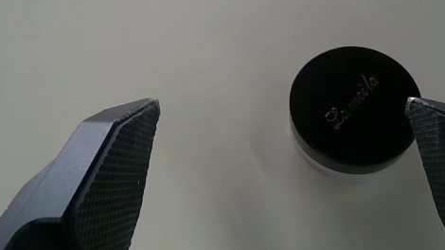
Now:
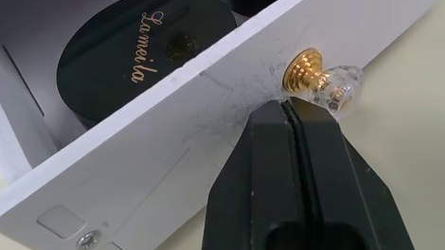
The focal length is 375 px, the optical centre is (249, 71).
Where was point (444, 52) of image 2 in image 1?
out of view
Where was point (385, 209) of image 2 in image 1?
on the gripper
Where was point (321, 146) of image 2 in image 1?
on the gripper
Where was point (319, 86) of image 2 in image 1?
out of view
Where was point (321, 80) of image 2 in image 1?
out of view
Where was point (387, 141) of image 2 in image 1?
out of view
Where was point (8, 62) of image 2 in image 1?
out of view
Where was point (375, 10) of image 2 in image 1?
out of view
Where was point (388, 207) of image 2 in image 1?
on the gripper
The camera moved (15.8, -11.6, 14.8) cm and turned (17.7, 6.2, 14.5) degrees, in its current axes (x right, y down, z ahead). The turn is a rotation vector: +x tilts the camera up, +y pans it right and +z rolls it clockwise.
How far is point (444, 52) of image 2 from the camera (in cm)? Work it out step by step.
In image 1: out of view, so can't triangulate
Depth by eye: about 13.4 cm
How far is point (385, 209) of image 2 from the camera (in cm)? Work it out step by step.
In image 1: it moves with the camera, so can't triangulate
Depth by eye: about 6.1 cm
